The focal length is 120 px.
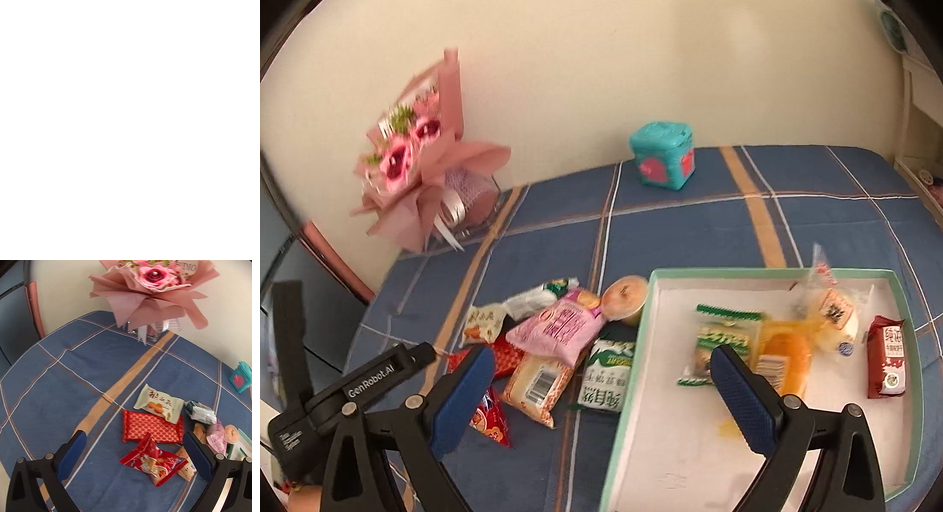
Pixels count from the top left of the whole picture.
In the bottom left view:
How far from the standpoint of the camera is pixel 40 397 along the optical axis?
0.757 feet

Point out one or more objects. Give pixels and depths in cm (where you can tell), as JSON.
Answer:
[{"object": "small red pack", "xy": [154, 463], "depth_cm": 13.2}, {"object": "white biscuit pack", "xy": [159, 405], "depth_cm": 21.0}, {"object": "pink bouquet", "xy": [151, 289]}, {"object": "red patterned pack", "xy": [151, 430]}]

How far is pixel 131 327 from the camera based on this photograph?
267 millimetres

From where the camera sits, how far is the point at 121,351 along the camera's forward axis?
13.08 inches

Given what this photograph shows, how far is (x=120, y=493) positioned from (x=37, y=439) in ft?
0.624

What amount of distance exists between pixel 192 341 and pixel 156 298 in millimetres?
270

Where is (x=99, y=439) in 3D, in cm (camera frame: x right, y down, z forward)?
(-4.8, 9.3, 19.1)

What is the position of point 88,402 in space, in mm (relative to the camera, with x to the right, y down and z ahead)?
(-76, 32, 233)

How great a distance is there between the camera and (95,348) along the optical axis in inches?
13.21

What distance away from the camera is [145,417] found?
0.691 ft

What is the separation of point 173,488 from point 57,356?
43.5 cm

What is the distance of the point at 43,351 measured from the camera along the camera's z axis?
1.084ft

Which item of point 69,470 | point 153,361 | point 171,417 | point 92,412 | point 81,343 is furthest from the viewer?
point 81,343

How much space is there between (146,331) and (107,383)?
6.66 inches

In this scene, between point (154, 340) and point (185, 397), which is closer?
point (185, 397)

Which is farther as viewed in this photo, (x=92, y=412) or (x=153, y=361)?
(x=153, y=361)

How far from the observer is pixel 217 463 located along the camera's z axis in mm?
48

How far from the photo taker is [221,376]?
0.308 m
